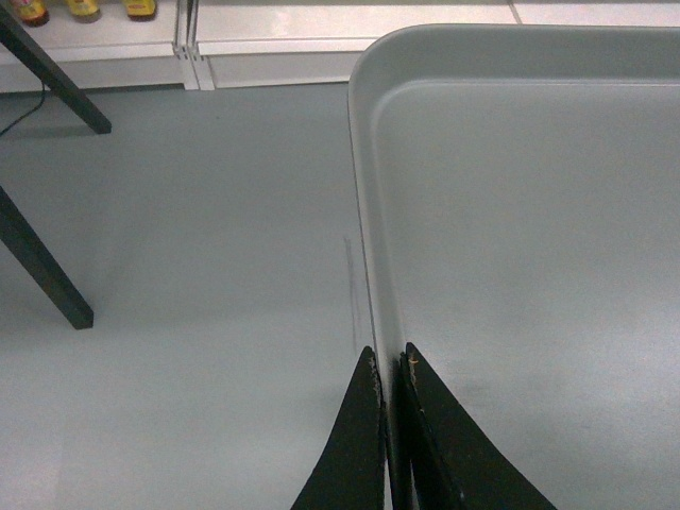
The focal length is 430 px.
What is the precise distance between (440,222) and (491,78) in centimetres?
6.4

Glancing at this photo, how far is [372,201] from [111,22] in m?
1.321

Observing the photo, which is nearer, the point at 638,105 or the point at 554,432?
the point at 554,432

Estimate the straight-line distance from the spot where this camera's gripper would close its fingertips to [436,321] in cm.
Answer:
1.8

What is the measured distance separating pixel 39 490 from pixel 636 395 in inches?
39.47

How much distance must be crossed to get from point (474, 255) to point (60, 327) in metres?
1.054

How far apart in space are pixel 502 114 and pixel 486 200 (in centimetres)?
3.8

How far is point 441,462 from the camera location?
0.221ft

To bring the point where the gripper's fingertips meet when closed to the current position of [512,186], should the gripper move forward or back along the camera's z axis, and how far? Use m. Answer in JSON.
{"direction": "forward", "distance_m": 0.033}

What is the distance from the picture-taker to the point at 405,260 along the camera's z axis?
0.390ft

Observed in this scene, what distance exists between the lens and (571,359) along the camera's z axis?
106mm

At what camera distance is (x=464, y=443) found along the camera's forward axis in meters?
0.068

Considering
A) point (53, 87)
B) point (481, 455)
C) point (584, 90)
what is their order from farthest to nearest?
point (53, 87), point (584, 90), point (481, 455)

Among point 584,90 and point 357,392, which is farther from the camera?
point 584,90

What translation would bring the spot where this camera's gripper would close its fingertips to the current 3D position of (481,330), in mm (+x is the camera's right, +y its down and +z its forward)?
(26, -5, 9)

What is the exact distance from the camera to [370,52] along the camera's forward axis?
0.140 m

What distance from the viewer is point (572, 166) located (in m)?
0.138

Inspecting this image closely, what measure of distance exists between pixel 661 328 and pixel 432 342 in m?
0.062

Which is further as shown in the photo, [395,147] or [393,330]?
[395,147]

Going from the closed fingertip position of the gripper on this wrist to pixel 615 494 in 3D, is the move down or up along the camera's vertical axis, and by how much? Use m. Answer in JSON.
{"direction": "down", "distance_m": 0.028}

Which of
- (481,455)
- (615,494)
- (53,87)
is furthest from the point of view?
(53,87)

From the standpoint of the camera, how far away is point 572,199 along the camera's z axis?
131 millimetres

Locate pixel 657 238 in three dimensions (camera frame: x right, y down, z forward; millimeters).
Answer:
(92, -7, 126)

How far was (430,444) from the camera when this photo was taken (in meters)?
0.071

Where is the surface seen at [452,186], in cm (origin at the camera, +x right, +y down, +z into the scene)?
(3.3, -2.3, 13.3)

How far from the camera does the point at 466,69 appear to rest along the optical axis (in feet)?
0.492

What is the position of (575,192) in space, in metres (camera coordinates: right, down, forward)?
(0.071, -0.021, 0.133)
